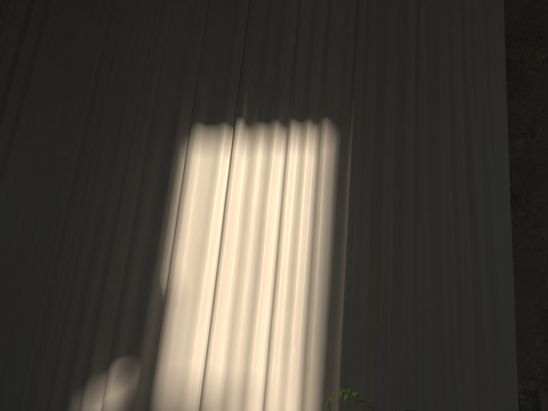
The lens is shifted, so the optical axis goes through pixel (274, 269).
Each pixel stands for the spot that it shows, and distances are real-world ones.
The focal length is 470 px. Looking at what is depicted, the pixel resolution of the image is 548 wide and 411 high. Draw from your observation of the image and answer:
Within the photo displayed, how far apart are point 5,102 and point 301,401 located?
228 inches

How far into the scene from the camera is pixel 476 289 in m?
4.57

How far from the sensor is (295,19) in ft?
19.4

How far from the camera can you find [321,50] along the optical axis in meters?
5.71

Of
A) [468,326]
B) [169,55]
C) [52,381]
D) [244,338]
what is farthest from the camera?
[169,55]

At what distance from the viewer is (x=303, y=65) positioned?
5.68 m

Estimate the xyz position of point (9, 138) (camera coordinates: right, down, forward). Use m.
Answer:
(-3.56, -1.76, 6.35)

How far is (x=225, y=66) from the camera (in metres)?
5.93

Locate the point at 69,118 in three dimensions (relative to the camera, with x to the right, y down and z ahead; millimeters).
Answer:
(-2718, -1999, 6245)

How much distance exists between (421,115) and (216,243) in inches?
105

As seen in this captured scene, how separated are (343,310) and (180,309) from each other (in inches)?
70.9

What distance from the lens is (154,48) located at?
623 cm

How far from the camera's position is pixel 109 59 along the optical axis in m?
6.33

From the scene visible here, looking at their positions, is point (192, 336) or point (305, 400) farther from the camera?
point (192, 336)

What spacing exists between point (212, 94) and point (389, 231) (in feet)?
9.24

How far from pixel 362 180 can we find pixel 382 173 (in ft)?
0.75

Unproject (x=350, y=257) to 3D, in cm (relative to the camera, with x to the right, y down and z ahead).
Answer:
(80, -12, 487)

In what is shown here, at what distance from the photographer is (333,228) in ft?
16.7

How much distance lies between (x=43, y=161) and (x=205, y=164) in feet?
7.39

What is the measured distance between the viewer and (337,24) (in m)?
5.71

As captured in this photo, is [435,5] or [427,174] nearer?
[427,174]

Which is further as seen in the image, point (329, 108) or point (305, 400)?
point (329, 108)

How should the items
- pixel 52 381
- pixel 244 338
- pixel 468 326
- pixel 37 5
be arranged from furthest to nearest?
pixel 37 5 > pixel 52 381 > pixel 244 338 > pixel 468 326
